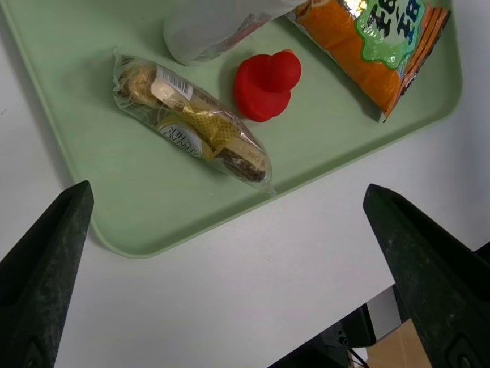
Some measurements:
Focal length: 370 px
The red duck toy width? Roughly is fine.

About 4cm across.

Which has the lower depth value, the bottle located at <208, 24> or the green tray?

It looks like the bottle is nearer.

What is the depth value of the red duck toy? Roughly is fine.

Around 25cm.

